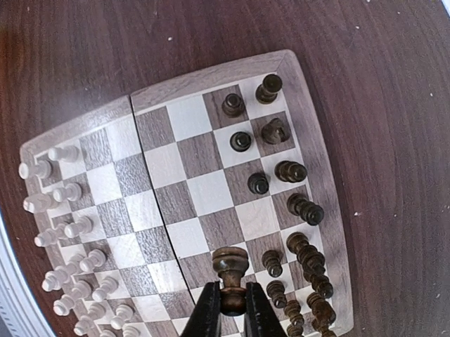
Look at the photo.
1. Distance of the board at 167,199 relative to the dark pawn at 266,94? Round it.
Approx. 4 inches.
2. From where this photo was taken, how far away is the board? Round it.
Approx. 7 inches.
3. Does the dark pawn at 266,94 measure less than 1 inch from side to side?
Yes.
